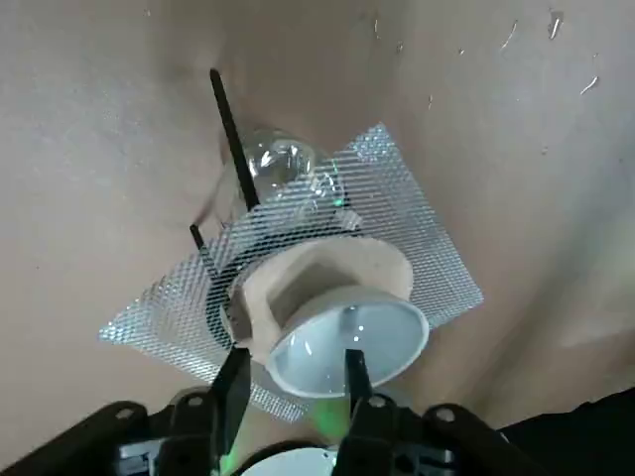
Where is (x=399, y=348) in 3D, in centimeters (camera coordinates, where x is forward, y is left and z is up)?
(16.6, -3.5, -4.5)

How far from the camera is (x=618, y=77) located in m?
0.302

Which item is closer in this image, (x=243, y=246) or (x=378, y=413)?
(x=378, y=413)

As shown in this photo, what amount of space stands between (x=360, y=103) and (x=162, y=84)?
122 mm

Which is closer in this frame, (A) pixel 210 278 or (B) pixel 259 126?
(A) pixel 210 278

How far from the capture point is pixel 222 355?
0.164 meters

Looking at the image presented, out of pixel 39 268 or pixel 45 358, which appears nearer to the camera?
pixel 39 268

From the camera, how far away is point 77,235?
256 millimetres

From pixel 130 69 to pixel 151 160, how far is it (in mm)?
53

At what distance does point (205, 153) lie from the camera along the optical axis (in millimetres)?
246

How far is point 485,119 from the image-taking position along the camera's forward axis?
291 millimetres

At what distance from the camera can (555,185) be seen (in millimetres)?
364

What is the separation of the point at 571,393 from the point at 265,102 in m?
0.900

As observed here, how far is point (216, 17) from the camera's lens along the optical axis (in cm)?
20.1

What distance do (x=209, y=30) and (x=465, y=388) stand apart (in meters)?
0.617

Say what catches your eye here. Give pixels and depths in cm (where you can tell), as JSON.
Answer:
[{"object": "black tripod", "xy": [231, 128], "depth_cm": 19.8}, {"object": "white crucible", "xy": [346, 337], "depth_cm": 15.9}, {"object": "clear glass bulb", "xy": [278, 165]}]

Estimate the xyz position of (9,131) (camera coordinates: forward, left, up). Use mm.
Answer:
(206, 167, 61)

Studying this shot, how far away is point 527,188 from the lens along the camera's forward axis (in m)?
0.355
